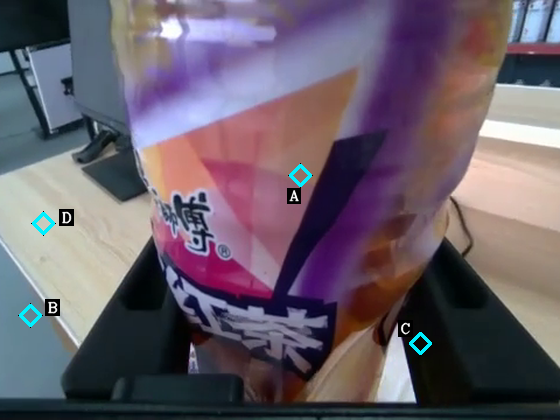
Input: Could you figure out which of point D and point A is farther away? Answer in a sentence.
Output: For point D versus point A, the deeper object is point D.
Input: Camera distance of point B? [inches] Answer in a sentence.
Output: The camera is separated from point B by 70.9 inches.
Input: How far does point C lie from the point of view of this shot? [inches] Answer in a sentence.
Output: From where the picture was taken, point C is about 3.5 inches away.
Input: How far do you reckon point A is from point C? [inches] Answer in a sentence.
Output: A string stretched from point A to point C would measure 2.2 inches.
